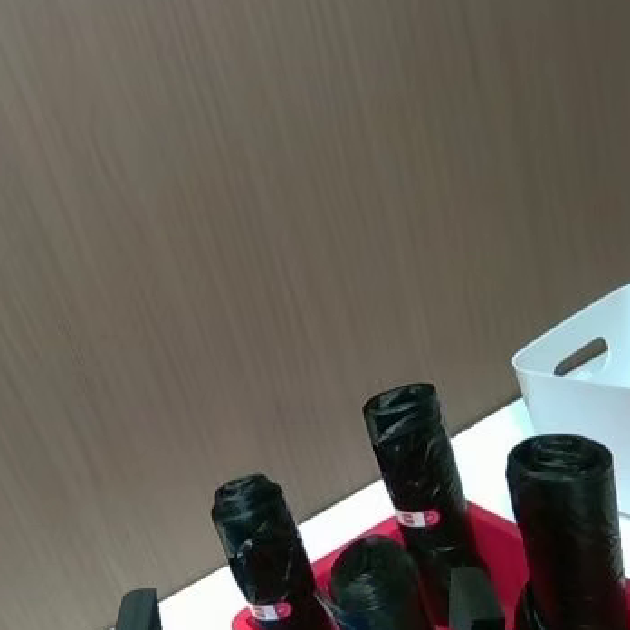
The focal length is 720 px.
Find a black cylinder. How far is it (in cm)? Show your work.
Pixel: (560, 478)
Edges: (529, 591), (624, 580)
Size in pixels = sqrt((624 - 529)^2 + (591 - 580)^2) = 96 px
Real size: about 4.5 cm
Distance = focal length * real size / size in pixels = 720 * 4.5 / 96 = 33.8 cm
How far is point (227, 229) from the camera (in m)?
0.57
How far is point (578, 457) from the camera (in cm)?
32.8
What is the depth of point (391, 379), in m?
0.67
